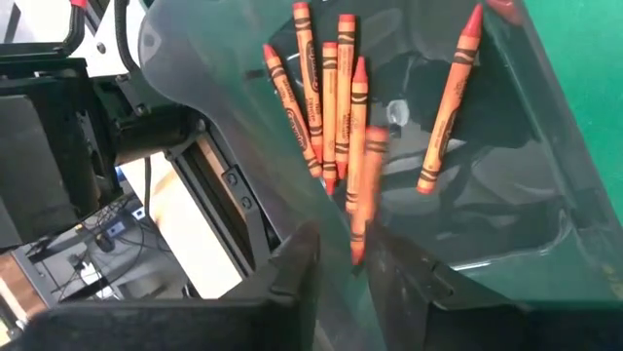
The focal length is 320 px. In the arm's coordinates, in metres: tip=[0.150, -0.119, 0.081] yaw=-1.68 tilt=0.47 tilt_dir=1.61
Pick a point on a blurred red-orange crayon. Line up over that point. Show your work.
Blurred red-orange crayon: at (371, 180)
Going straight down, the gripper lands at: (401, 155)
Gap right in the picture: about -0.016 m
Gap up in the picture: about -0.018 m
Picture right, in the arm's axes = (cos(yaw), sin(yaw)) = (cos(-1.68), sin(-1.68)) = (-0.109, -0.994)
Picture up, in the arm's axes = (-sin(yaw), cos(yaw)) = (0.994, -0.109)
Move = gap right * picture right + gap up * picture up = -0.016 * (-0.109, -0.994) + (-0.018) * (0.994, -0.109) = (-0.016, 0.018) m
Target = tip + move = (0.150, -0.119) + (-0.016, 0.018) = (0.134, -0.101) m
Distance to move = sqrt((-0.016)^2 + 0.018^2) = 0.024 m
Lined up to begin with (within 0.02 m)? 0.024 >= 0.02, so no
